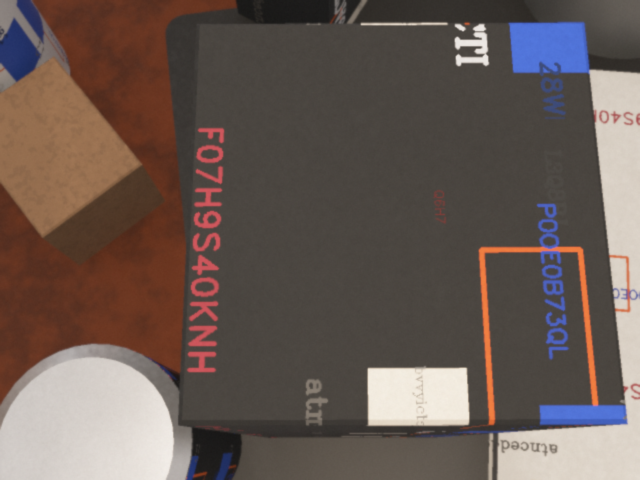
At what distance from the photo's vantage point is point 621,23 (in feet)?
1.114

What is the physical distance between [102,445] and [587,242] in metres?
0.130

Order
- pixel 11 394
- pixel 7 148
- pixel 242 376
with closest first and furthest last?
pixel 242 376, pixel 11 394, pixel 7 148

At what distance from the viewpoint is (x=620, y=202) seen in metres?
0.329

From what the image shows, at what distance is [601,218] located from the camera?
0.419 ft

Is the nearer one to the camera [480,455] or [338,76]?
[338,76]

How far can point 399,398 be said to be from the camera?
12.0 cm

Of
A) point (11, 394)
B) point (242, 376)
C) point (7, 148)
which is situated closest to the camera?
point (242, 376)

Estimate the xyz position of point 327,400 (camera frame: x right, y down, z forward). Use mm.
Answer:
(1, 26, 120)

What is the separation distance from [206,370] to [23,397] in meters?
0.095

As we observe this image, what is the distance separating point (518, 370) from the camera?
0.121m

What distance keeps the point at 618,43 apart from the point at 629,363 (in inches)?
5.97

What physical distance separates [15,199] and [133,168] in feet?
0.158

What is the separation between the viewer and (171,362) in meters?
0.330

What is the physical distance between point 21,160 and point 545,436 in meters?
0.240

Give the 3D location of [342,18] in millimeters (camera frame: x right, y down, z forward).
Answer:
(11, -104, 351)

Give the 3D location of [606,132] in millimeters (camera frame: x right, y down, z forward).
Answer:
(130, -49, 338)

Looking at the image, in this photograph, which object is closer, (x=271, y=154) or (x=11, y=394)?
(x=271, y=154)

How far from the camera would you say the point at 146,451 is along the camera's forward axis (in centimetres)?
19.0

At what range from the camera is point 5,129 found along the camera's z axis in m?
0.307

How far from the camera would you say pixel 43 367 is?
197mm

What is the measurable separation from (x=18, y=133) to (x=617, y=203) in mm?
257

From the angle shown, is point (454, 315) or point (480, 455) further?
point (480, 455)
